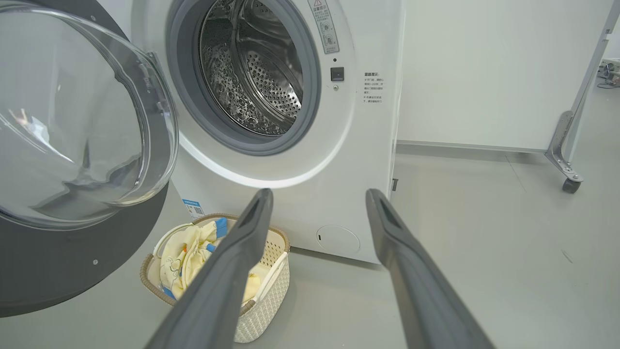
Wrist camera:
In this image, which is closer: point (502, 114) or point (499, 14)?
point (499, 14)

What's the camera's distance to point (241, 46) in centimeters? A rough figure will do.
about 74cm

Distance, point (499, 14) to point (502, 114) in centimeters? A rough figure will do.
about 33cm

